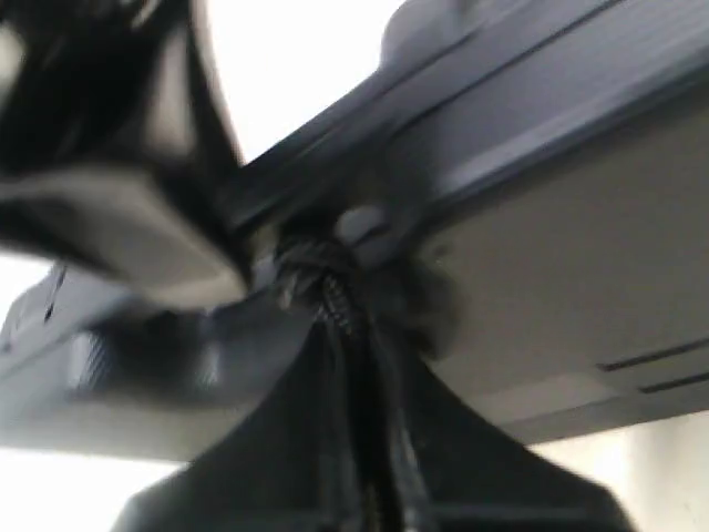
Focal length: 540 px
How far apart are point (x=153, y=201) and point (x=103, y=221) in real space, point to point? A rough figure will do.
About 12 mm.
Out of point (x=168, y=295) and point (x=153, y=201), which is closer in?
Point (x=153, y=201).
does the camera sit more than 27 mm from point (x=214, y=458)
(yes/no)
Yes.
Straight-line distance, point (x=701, y=152) to point (x=475, y=172)? A rough figure will do.
About 35 mm.
What is the distance between point (x=214, y=458) and point (x=112, y=224), measured point to point? A rough figure will do.
About 51 mm.
